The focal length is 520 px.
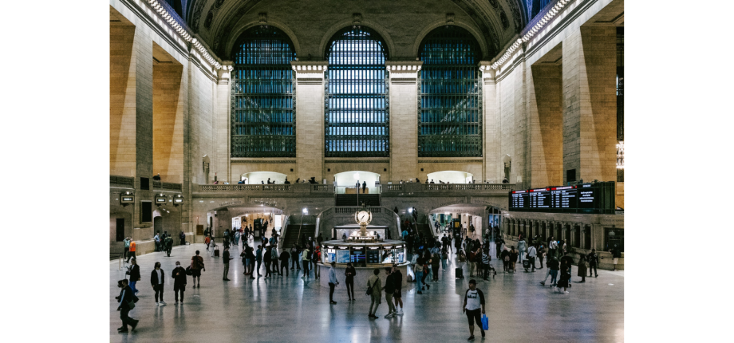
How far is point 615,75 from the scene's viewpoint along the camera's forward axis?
2528 cm

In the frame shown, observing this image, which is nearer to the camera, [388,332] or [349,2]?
[388,332]

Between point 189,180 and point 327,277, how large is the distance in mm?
21383

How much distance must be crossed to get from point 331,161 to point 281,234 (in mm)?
14210

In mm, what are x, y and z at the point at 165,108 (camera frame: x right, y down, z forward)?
(-12783, -3974, 33031)

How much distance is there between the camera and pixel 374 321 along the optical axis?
11.0m

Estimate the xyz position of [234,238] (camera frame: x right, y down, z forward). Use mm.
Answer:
(-8014, 4019, 31406)

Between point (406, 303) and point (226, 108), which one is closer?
point (406, 303)

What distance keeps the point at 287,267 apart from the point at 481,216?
25053 mm

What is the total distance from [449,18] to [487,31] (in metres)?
3.22

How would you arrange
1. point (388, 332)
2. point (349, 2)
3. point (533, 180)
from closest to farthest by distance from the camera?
point (388, 332) → point (533, 180) → point (349, 2)

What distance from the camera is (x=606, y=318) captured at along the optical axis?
36.9ft

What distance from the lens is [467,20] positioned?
41.8 metres

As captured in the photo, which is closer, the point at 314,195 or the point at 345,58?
the point at 314,195

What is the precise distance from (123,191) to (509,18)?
26866 mm

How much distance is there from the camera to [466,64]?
140 feet

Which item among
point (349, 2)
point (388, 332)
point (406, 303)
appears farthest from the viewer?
point (349, 2)

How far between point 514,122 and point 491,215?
23.2 ft

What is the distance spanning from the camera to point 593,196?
20844mm

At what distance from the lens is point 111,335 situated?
997cm

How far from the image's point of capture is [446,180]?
44000mm

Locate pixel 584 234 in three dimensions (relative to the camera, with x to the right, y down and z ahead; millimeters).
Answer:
(9358, 2696, 22406)

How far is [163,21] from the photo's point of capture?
95.2ft
